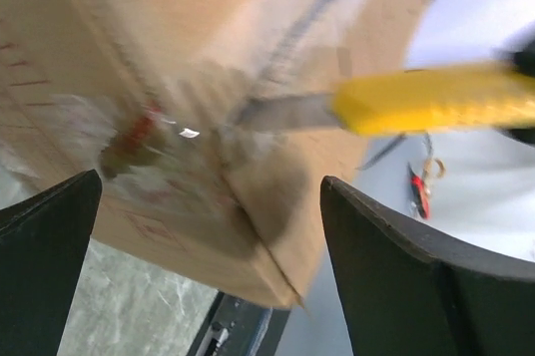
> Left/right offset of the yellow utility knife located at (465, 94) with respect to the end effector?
Right 0.065 meters.
